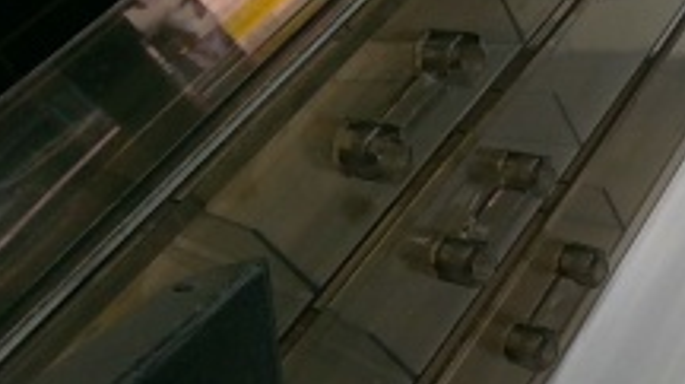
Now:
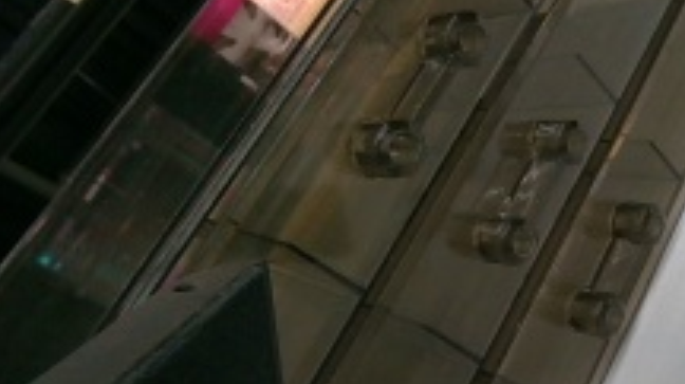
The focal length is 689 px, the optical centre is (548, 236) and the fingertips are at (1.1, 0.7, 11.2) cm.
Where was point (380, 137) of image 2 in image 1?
[370, 138]
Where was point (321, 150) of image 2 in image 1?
[299, 141]
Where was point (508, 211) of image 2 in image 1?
[471, 232]
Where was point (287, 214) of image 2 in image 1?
[255, 201]
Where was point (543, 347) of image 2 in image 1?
[475, 373]
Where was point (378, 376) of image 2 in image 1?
[315, 380]
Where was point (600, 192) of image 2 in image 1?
[552, 229]
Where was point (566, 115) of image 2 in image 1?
[535, 150]
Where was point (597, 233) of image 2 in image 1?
[542, 269]
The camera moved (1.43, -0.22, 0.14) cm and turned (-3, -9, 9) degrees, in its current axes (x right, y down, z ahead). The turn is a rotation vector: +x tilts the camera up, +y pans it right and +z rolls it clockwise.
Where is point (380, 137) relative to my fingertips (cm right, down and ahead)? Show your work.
In image 1: (370, 138)
Lens distortion: small
Without the rotation = (370, 138) rotated by (3, 9, -9) degrees = (465, 125)
Disparity in x = 465 − 380 = 85 px
Pixels from centre = 465 − 548 = -83 px
Depth = (focal length × move right − pixels from centre × move ahead) ÷ disparity = (689 × 1.43 − (-83) × 0.14) ÷ 85 = (985.27 − (-11.62)) ÷ 85 = 996.89 ÷ 85 = 11.7 cm
Right of the camera = (x − centre x) × depth ÷ focal length = (380 − 548) × 11.7 ÷ 689 = -2.9 cm
Down from the camera = (y − centre y) × depth ÷ focal length = (137 − 236) × 11.7 ÷ 689 = -1.7 cm
Offset = (right, down, depth) − fingertips = (-2.9, -1.7, 11.7) − (1.1, 0.7, 11.2) = (-4.0, -2.4, 0.5) cm
Would the fingertips close on that exact spot? no
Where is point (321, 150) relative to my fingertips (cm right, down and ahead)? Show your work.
In image 1: (299, 141)
Lens distortion: small
Without the rotation = (299, 141) rotated by (3, 9, -9) degrees = (400, 140)
Disparity in x = 400 − 321 = 79 px
Pixels from centre = 400 − 548 = -148 px
Depth = (focal length × move right − pixels from centre × move ahead) ÷ disparity = (689 × 1.43 − (-148) × 0.14) ÷ 79 = (985.27 − (-20.72)) ÷ 79 = 1005.99 ÷ 79 = 12.7 cm
Right of the camera = (x − centre x) × depth ÷ focal length = (321 − 548) × 12.7 ÷ 689 = -4.2 cm
Down from the camera = (y − centre y) × depth ÷ focal length = (150 − 236) × 12.7 ÷ 689 = -1.6 cm
Offset = (right, down, depth) − fingertips = (-4.2, -1.6, 12.7) − (1.1, 0.7, 11.2) = (-5.3, -2.3, 1.5) cm
Would the fingertips close on that exact spot? no
